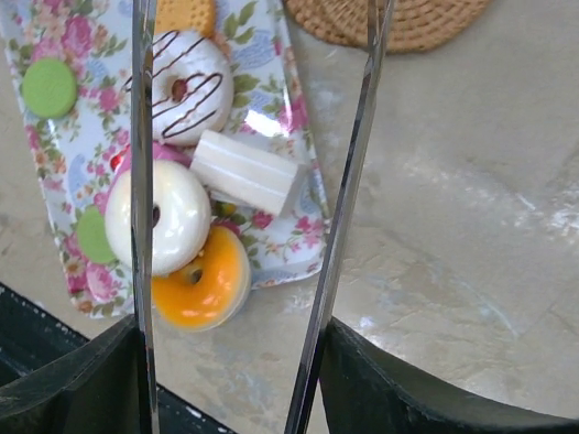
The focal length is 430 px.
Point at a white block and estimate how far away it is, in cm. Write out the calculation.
Pixel: (247, 173)
Edges: (193, 152), (298, 194)
Span in the image = √((298 − 193)² + (194 − 152)²) = 113 px
Physical span ≈ 6.9 cm
Distance from the camera = focal length × physical span ÷ span in the image = 430 × 6.9 ÷ 113 = 26.3 cm
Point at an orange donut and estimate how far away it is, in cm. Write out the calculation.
Pixel: (203, 289)
Edges: (165, 320), (245, 251)
Span in the image = √((245 − 165)² + (320 − 251)²) = 106 px
Physical span ≈ 6.6 cm
Distance from the camera = focal length × physical span ÷ span in the image = 430 × 6.6 ÷ 106 = 26.8 cm
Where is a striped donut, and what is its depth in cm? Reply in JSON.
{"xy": [193, 99], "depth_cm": 26.1}
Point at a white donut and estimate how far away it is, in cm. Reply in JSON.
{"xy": [157, 217], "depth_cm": 25.3}
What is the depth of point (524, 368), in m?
0.249
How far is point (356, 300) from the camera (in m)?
0.279
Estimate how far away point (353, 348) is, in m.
0.107
